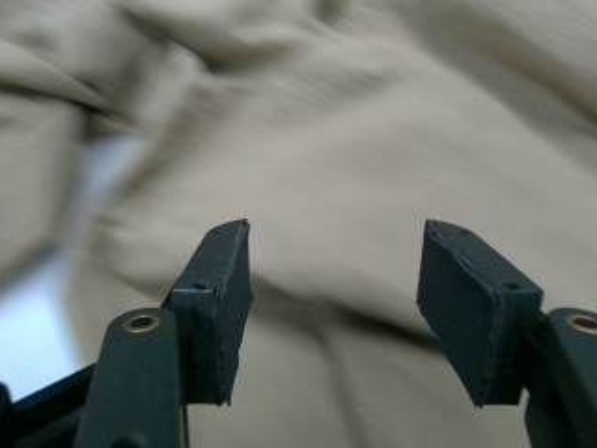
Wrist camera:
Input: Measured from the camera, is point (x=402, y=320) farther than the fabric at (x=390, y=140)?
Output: No.
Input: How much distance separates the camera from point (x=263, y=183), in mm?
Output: 193
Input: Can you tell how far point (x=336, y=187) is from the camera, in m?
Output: 0.192
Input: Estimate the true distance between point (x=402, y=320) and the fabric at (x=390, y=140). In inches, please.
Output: 3.7
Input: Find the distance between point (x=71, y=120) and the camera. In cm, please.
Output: 21.4
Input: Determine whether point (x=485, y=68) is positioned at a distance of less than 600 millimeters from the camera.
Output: Yes.
